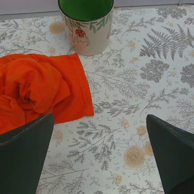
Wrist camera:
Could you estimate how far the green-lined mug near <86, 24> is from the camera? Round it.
28 cm.
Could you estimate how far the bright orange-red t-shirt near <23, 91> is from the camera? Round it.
30 cm.
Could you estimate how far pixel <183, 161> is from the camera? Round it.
8 cm.
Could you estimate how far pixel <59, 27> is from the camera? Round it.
41 cm.
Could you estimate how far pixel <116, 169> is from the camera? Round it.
30 cm.
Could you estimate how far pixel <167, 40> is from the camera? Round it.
39 cm.
